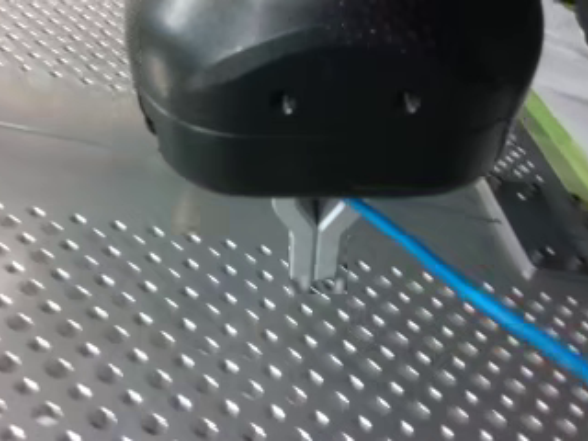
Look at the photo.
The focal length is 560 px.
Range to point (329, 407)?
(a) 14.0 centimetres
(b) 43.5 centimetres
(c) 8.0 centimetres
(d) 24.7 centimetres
d

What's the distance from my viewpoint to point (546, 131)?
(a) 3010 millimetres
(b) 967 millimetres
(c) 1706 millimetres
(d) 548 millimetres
d

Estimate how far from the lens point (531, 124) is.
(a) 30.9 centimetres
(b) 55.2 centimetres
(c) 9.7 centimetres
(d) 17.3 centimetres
b

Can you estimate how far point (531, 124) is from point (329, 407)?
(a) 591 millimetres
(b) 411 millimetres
b

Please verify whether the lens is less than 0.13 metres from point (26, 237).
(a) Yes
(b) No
b

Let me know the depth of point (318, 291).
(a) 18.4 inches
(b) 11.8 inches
b

